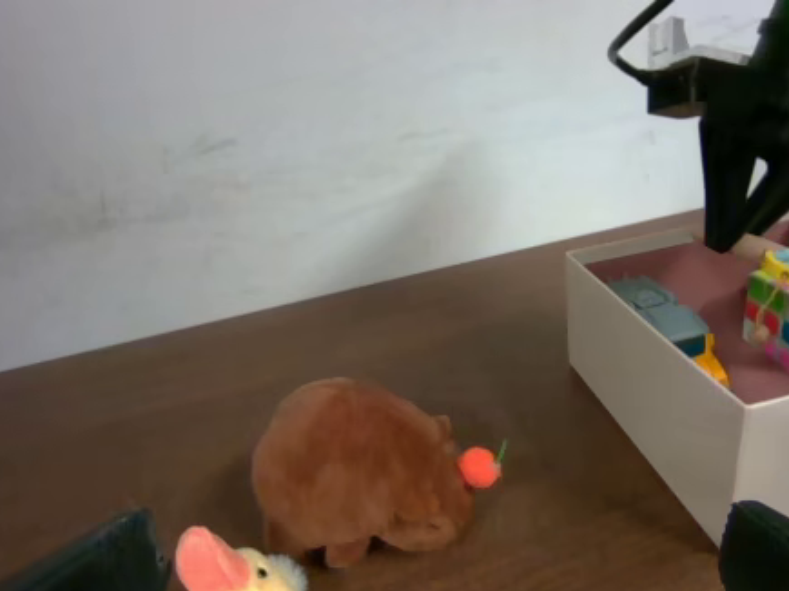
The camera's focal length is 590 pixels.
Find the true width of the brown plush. roughly 103 mm
